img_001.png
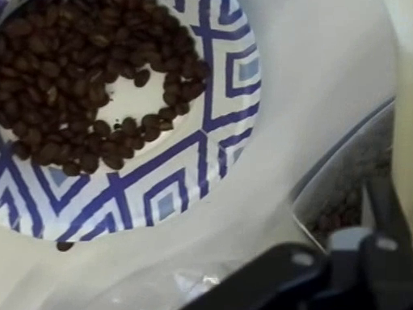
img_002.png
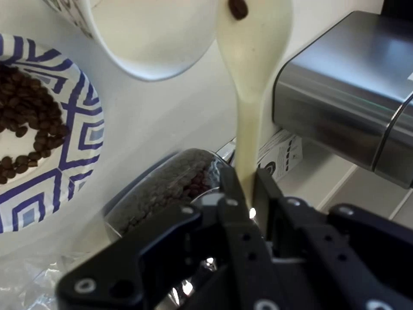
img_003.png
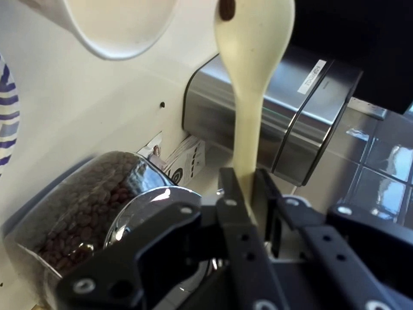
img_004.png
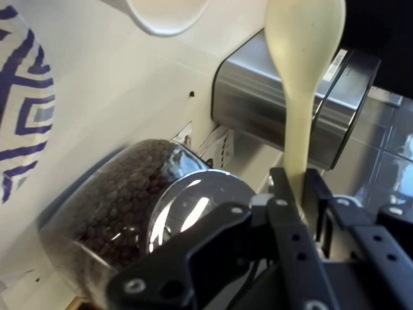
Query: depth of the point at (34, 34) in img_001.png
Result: 280 mm
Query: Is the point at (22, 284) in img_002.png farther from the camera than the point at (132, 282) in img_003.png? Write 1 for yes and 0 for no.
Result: 1
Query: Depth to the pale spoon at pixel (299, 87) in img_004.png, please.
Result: 145 mm
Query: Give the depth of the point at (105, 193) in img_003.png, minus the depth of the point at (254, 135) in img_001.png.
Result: -99 mm
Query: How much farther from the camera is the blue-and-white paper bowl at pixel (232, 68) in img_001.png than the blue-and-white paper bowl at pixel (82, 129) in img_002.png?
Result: 53 mm
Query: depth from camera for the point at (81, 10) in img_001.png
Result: 282 mm
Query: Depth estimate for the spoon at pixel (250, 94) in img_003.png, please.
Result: 152 mm
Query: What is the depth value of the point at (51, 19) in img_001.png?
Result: 279 mm
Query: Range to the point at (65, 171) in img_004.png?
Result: 303 mm
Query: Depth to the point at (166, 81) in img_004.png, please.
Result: 380 mm
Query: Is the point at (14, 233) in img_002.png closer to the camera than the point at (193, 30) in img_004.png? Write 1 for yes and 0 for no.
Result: 1
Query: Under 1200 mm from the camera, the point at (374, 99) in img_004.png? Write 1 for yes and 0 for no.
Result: 1
